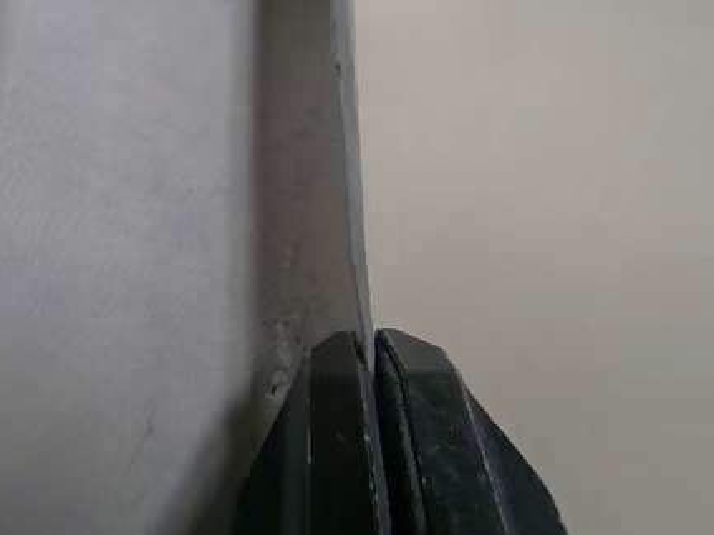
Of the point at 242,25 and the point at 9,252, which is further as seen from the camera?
the point at 242,25

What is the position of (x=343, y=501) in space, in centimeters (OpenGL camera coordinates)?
(-0.1, -2.2, -6.0)

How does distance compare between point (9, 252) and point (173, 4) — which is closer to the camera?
point (9, 252)

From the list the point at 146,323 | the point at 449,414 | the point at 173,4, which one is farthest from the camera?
the point at 173,4

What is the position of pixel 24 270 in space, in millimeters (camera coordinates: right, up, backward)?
(-44, 0, -83)

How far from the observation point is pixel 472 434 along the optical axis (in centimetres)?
6.9

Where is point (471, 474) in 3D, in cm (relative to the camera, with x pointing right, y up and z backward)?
(1.1, -2.0, -6.4)

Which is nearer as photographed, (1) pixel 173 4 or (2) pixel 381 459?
(2) pixel 381 459

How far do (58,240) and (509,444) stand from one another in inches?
2.53

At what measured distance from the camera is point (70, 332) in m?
0.084

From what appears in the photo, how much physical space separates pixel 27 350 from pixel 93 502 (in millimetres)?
21

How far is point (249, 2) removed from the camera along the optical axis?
142mm

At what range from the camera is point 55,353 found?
0.267ft

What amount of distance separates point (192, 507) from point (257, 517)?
2.7cm

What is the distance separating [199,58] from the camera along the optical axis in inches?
4.93

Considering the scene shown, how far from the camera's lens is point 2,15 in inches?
3.83

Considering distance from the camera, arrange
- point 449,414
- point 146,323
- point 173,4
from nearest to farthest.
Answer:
point 449,414, point 146,323, point 173,4

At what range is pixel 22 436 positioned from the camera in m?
0.074

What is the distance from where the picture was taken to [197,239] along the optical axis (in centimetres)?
10.6

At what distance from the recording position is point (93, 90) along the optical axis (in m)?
0.104

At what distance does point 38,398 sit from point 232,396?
0.096 ft

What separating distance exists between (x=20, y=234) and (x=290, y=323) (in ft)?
0.135

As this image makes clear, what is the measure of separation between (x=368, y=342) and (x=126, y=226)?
0.041 metres
